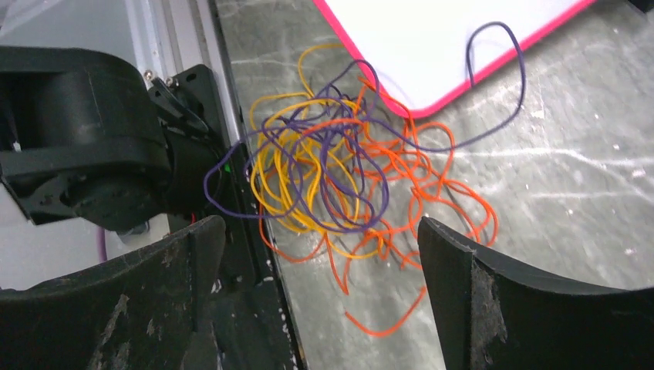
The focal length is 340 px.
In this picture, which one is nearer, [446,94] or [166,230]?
[446,94]

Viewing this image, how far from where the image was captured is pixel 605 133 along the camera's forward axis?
21.4cm

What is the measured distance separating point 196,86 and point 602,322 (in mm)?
314

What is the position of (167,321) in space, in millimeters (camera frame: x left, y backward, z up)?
(50, -100, -42)

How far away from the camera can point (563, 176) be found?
0.715ft

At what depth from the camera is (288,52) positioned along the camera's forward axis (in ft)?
0.939

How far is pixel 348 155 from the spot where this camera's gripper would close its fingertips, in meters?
0.116

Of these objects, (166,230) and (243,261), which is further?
(166,230)

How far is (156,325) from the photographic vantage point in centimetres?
9.3

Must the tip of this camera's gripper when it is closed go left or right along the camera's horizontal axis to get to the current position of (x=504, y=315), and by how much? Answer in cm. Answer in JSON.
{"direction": "right", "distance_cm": 4.4}

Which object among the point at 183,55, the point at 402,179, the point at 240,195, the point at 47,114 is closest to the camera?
the point at 47,114

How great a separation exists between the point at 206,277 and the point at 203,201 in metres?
0.136

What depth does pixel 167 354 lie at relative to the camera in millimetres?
99

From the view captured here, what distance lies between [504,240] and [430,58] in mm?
130

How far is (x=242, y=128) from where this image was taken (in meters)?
0.291

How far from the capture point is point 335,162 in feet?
0.857

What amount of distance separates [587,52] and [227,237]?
0.293m

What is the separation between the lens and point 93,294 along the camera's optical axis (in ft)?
0.231

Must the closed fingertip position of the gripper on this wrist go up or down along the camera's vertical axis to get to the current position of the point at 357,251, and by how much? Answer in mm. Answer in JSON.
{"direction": "down", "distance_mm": 32}

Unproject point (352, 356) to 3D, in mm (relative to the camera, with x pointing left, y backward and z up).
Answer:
(-14, -241, -125)

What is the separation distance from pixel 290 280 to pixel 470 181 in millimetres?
153

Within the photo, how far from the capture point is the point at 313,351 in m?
0.249

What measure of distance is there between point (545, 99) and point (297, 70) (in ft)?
0.616

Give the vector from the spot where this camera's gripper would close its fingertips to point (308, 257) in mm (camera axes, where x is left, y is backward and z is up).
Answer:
(13, -109, -38)

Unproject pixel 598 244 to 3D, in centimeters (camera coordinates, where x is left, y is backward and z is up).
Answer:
(-16.7, -20.8, -3.9)

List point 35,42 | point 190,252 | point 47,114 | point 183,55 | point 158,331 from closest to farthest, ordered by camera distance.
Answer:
point 158,331
point 190,252
point 47,114
point 183,55
point 35,42

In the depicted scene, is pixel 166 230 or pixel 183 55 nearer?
pixel 166 230
